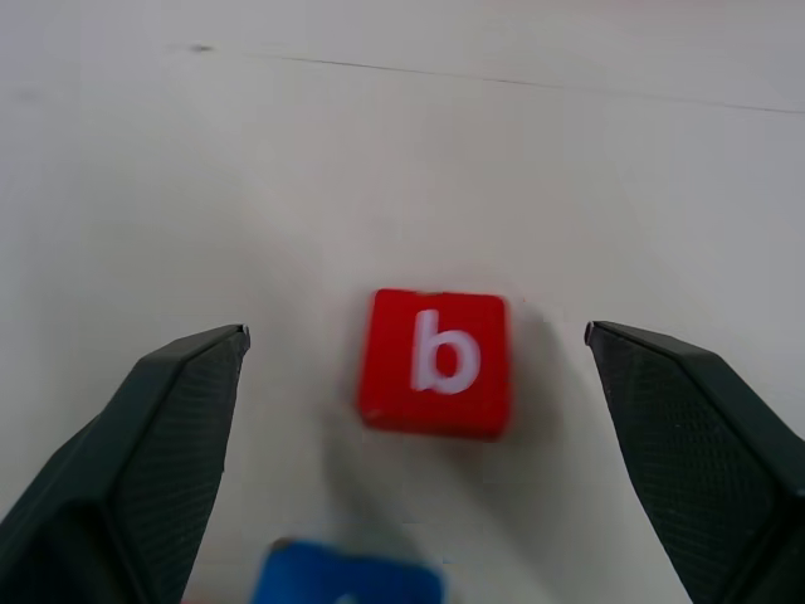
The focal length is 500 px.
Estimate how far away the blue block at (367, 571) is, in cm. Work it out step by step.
Real size ≈ 3.3 cm
Edge pixels: (259, 571), (437, 571)
Apparent size = 437 − 259 = 178 px
Distance = focal length × real size / apparent size = 500 × 3.3 / 178 = 9.3 cm
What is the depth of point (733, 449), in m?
0.06
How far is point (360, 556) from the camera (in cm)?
9.5
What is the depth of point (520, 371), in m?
0.12
